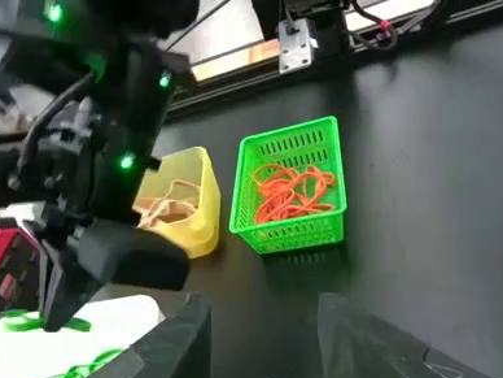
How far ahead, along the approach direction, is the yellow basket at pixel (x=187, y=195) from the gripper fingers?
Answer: 16.9 inches along the approach axis.
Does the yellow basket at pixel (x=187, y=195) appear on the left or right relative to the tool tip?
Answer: Confirmed: left.
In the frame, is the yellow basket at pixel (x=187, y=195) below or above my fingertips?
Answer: The yellow basket at pixel (x=187, y=195) appears above the fingertips in the frame.
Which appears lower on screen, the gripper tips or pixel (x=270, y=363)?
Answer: In the image, pixel (x=270, y=363) appears lower than the gripper tips.
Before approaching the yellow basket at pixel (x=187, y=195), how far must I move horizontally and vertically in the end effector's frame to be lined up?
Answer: It's 2.5 inches to the left and 3.1 inches down in the gripper's frame.
